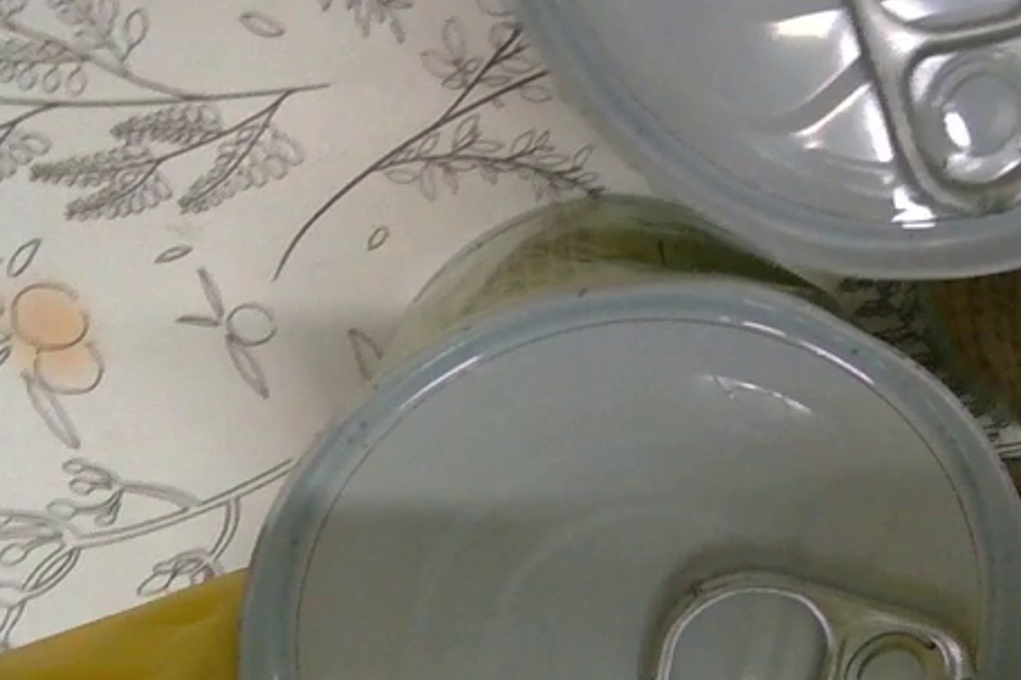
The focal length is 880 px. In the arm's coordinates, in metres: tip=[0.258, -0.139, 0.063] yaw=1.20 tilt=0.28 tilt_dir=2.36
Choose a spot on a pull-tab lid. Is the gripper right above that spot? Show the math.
Pull-tab lid: pixel (914, 16)
Where the gripper would land: (652, 612)
Gap right in the picture ≈ 0.020 m
Gap up in the picture ≈ 0.061 m
Picture right, in the arm's axes = (cos(yaw), sin(yaw)) = (cos(1.20), sin(1.20)) = (0.362, 0.932)
Picture up, in the arm's axes = (-sin(yaw), cos(yaw)) = (-0.932, 0.362)
Move = gap right × picture right + gap up × picture up = 0.020 × (0.362, 0.932) + 0.061 × (-0.932, 0.362) = (-0.050, 0.041) m
New position = tip + move = (0.258, -0.139) + (-0.050, 0.041) = (0.208, -0.098) m
Length of the move = √((-0.050)² + 0.041²) = 0.065 m
Lined up (within 0.02 m)? 0.065 ≥ 0.02, so no
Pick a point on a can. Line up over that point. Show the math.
Can: pixel (651, 555)
Where the gripper would land: (652, 612)
Gap right in the picture ≈ -0.002 m
Gap up in the picture ≈ 0.013 m
Picture right, in the arm's axes = (cos(yaw), sin(yaw)) = (cos(1.20), sin(1.20)) = (0.362, 0.932)
Picture up, in the arm's axes = (-sin(yaw), cos(yaw)) = (-0.932, 0.362)
Move = gap right × picture right + gap up × picture up = -0.002 × (0.362, 0.932) + 0.013 × (-0.932, 0.362) = (-0.013, 0.003) m
New position = tip + move = (0.258, -0.139) + (-0.013, 0.003) = (0.245, -0.136) m
Length of the move = √((-0.013)² + 0.003²) = 0.013 m
Lined up before the move (within 0.02 m)? 0.013 < 0.02, so yes
